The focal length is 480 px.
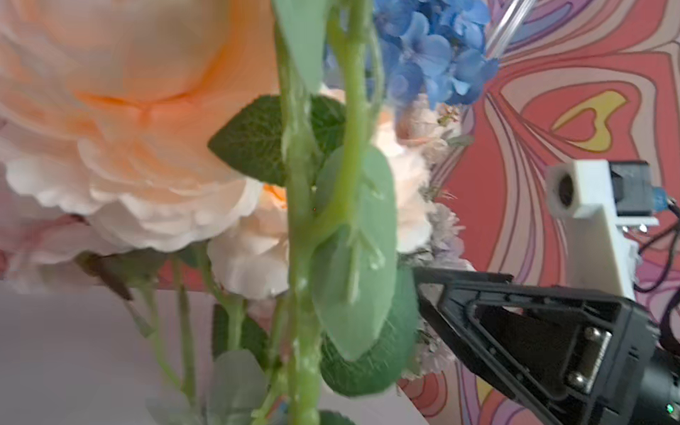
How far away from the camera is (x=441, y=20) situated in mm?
341

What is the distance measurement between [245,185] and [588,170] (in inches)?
9.29

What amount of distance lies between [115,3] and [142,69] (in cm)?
1.5

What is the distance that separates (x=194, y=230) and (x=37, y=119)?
1.82 inches

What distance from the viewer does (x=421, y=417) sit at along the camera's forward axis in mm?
835

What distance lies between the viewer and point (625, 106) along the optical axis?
77.5cm

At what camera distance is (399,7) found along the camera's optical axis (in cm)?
33.4

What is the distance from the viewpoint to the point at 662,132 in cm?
74.1

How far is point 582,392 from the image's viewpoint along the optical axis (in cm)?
23.4

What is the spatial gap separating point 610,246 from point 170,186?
258 millimetres

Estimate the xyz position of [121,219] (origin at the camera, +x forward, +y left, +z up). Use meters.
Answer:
(0.116, 0.056, -0.002)

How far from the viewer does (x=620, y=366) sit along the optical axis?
23.7 cm

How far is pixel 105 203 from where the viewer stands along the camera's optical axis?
11.3 cm

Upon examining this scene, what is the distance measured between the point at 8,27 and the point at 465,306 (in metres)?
0.21

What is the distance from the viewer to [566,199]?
1.008ft

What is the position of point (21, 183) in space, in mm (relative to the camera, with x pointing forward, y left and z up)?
(109, 78, 7)

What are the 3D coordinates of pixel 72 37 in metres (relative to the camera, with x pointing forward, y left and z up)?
(0.108, 0.066, 0.040)
